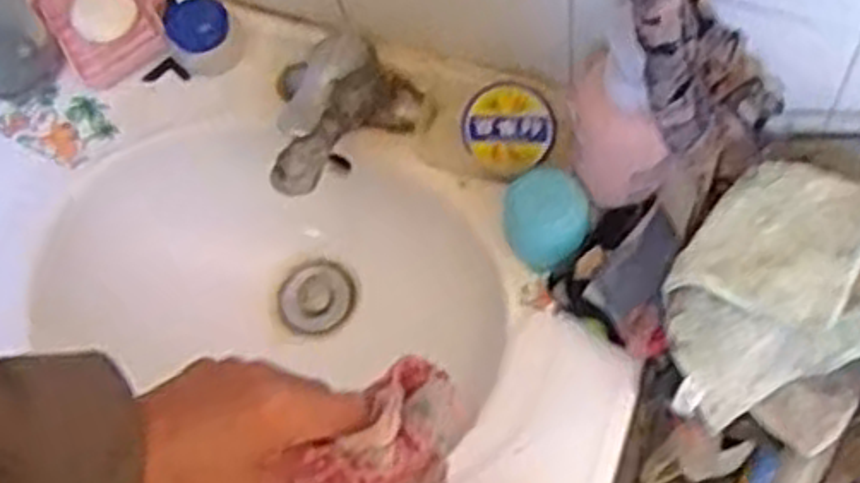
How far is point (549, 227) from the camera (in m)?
0.777
